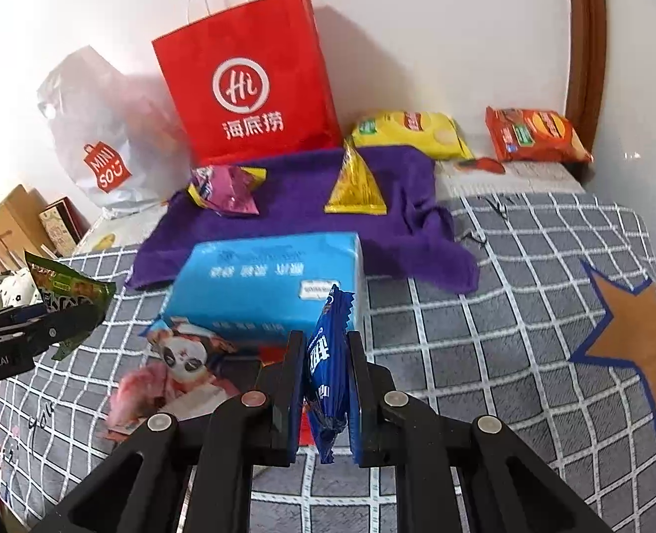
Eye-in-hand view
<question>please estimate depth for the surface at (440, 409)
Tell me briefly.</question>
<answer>The range from the camera to the surface at (440, 409) is 187 millimeters.</answer>
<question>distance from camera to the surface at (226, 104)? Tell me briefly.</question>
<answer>From where the picture was taken, the surface at (226, 104) is about 377 millimeters away.</answer>
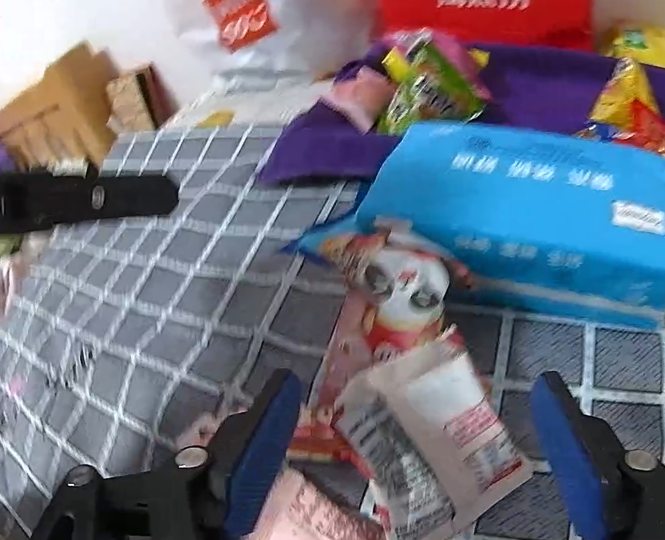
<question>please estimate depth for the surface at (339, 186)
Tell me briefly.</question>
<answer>The range from the camera to the surface at (339, 186) is 295 millimeters.</answer>
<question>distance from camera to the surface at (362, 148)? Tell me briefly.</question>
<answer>From where the picture was taken, the surface at (362, 148) is about 271 millimeters away.</answer>
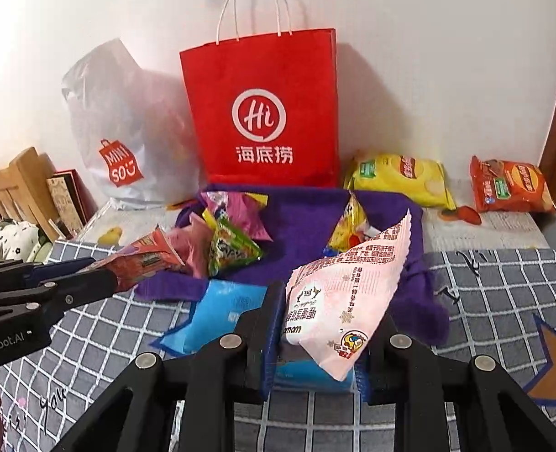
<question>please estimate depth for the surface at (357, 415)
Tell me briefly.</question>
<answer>The range from the camera to the surface at (357, 415) is 210 millimeters.</answer>
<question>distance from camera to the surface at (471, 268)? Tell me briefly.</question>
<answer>From where the picture was taken, the surface at (471, 268) is about 305 millimeters away.</answer>
